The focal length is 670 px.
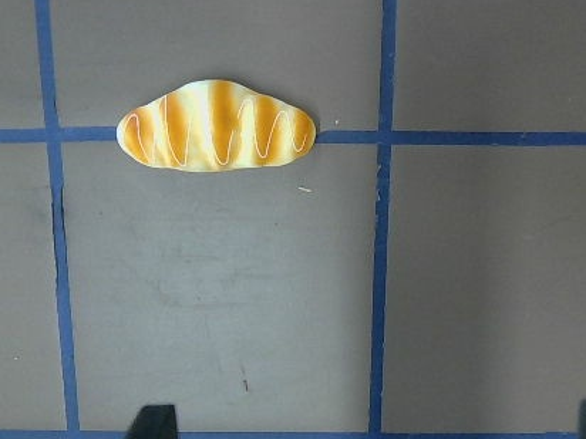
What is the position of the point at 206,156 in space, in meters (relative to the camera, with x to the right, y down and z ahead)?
(-0.058, -0.042, 0.460)

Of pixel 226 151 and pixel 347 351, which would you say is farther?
pixel 347 351

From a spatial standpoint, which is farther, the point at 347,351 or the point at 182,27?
the point at 347,351

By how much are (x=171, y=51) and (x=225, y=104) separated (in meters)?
0.057

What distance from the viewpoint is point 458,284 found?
491 millimetres

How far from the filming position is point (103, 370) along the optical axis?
0.516 metres

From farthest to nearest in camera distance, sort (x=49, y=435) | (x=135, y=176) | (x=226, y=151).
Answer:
(x=49, y=435), (x=135, y=176), (x=226, y=151)

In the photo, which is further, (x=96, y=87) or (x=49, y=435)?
(x=49, y=435)

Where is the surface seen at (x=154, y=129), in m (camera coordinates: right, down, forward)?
(-0.093, -0.060, 0.460)

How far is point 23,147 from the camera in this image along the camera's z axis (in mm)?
490

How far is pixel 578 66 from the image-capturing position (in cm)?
46.0

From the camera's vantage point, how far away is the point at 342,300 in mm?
498

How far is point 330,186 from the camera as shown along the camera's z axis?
48.4cm

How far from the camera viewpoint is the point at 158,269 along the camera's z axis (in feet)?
1.643

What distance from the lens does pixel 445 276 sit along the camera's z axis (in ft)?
1.609

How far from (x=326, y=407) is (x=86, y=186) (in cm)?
24.5

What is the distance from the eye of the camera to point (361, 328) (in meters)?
0.501

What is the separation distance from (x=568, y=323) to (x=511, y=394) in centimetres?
7.1

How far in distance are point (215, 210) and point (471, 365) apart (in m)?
0.228

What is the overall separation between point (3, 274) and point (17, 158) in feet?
0.290

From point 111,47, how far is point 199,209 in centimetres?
12.7

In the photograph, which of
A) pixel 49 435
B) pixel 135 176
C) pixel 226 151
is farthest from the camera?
pixel 49 435

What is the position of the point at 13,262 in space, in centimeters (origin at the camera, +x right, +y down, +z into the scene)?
(-20.7, 3.2, 50.5)
